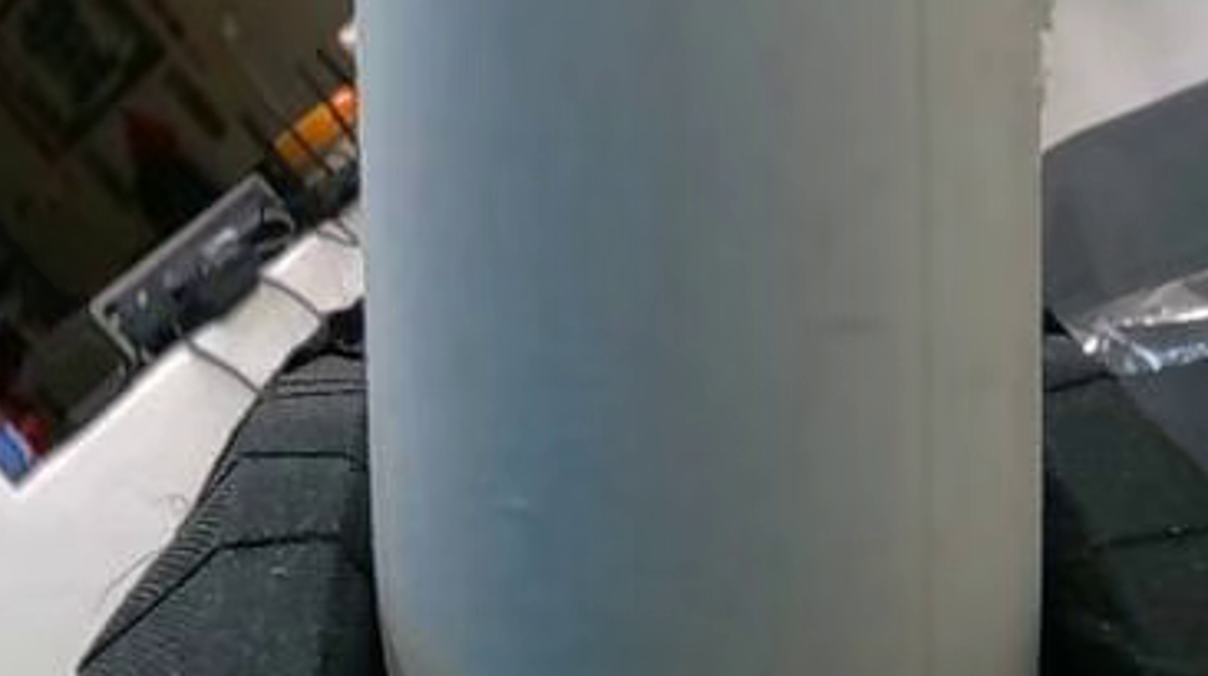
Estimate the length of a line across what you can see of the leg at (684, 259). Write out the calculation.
Actual span ~ 3.2 cm
Edge pixels: (369, 268), (1038, 251)
Apparent span = sqrt((1038 - 369)**2 + (268 - 251)**2) = 669 px
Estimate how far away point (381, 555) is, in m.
0.065
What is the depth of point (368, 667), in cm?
6.4
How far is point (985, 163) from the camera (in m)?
0.060
